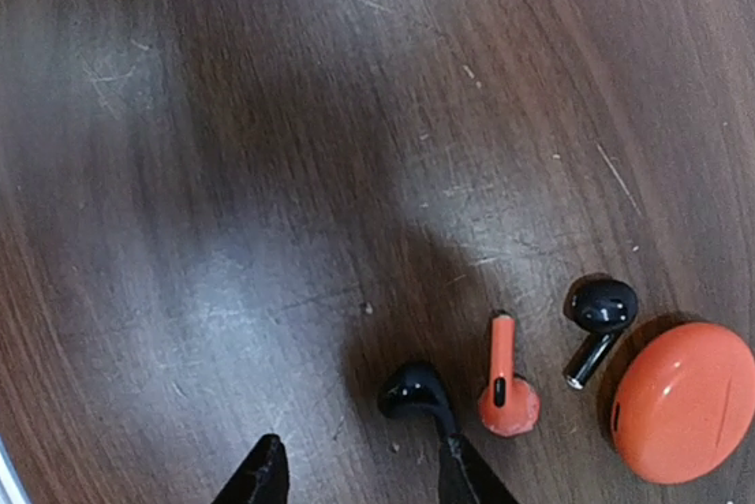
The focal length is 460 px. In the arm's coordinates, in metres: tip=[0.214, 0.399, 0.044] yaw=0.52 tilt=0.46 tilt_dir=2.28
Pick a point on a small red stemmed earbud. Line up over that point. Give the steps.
Small red stemmed earbud: at (509, 402)
Spot straight below the gripper: (372, 408)
Error right in the image ≈ 0.037 m
Error up in the image ≈ 0.006 m
Image right, in the arm's axes = (cos(yaw), sin(yaw)) = (cos(0.52), sin(0.52)) = (0.868, 0.497)
Image up, in the arm's axes = (-sin(yaw), cos(yaw)) = (-0.497, 0.868)
Move = error right × image right + error up × image up = 0.037 × (0.868, 0.497) + 0.006 × (-0.497, 0.868) = (0.029, 0.024) m
Goal = tip + move = (0.214, 0.399) + (0.029, 0.024) = (0.243, 0.423) m
Length of the move = √(0.029² + 0.024²) = 0.038 m
Lined up already (within 0.02 m)? 0.038 ≥ 0.02, so no
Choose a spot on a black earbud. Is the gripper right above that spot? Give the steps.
Black earbud: at (604, 306)
Spot straight below the gripper: (372, 408)
Error right in the image ≈ 0.062 m
Error up in the image ≈ 0.030 m
Image right, in the arm's axes = (cos(yaw), sin(yaw)) = (cos(0.52), sin(0.52)) = (0.868, 0.497)
Image up, in the arm's axes = (-sin(yaw), cos(yaw)) = (-0.497, 0.868)
Move = error right × image right + error up × image up = 0.062 × (0.868, 0.497) + 0.030 × (-0.497, 0.868) = (0.039, 0.057) m
Goal = tip + move = (0.214, 0.399) + (0.039, 0.057) = (0.253, 0.456) m
Length of the move = √(0.039² + 0.057²) = 0.069 m
Lined up (within 0.02 m)? 0.069 ≥ 0.02, so no
